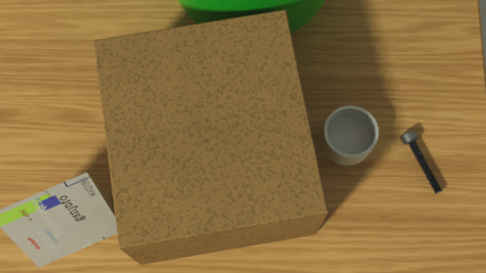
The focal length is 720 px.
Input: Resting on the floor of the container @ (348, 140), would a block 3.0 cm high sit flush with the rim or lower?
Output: no
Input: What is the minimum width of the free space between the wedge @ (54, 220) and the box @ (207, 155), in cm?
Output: 0.8 cm
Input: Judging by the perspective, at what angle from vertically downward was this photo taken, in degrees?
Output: 16 degrees
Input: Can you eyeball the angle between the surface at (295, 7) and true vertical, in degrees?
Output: 5 degrees
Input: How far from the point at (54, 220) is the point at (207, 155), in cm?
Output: 10.7 cm
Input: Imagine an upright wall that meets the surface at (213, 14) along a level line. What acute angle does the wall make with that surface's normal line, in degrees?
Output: 84 degrees
